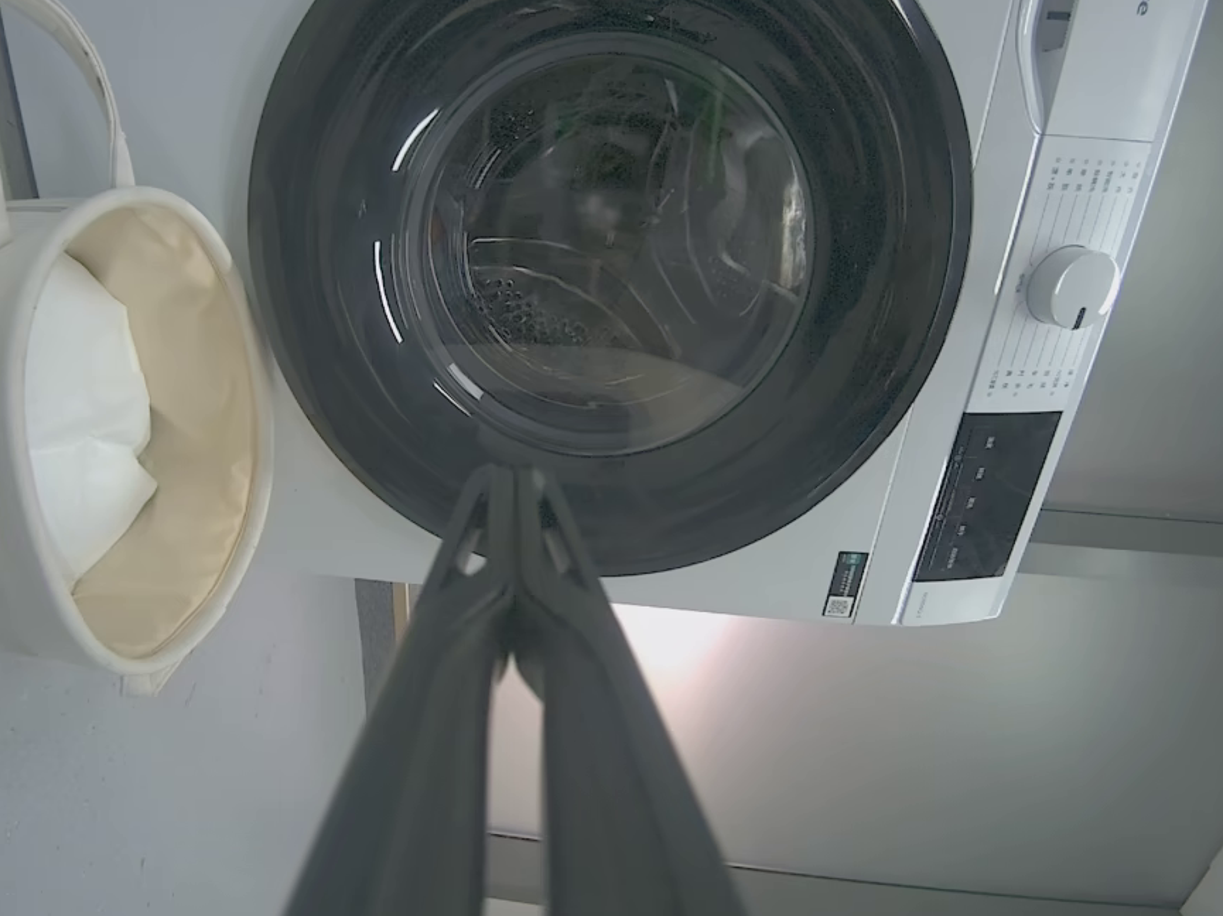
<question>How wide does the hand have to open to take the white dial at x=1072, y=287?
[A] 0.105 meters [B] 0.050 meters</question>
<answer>[B] 0.050 meters</answer>
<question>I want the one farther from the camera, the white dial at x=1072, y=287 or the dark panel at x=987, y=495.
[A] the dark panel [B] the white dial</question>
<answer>[A] the dark panel</answer>
